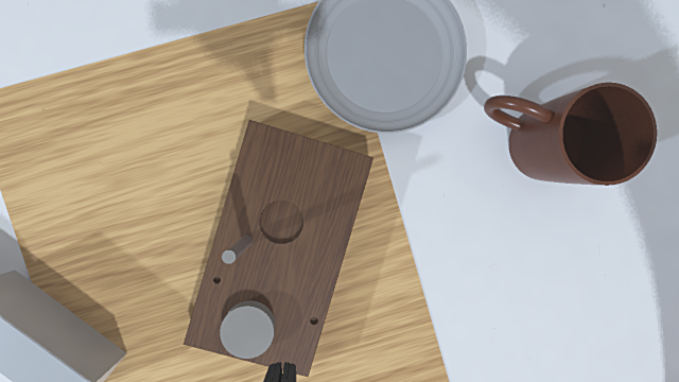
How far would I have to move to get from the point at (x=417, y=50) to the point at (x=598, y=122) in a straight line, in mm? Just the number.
160
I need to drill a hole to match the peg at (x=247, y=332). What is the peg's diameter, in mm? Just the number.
40
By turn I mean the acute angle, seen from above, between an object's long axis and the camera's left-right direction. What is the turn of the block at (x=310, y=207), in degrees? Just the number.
73
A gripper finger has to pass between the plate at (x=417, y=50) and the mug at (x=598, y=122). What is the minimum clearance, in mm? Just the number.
27
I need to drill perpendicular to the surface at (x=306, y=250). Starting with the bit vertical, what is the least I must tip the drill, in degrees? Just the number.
0
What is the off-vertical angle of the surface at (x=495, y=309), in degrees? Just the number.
90
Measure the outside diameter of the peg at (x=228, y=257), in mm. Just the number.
8
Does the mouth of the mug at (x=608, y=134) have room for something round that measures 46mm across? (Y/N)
Y.
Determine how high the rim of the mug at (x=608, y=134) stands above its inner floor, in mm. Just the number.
70
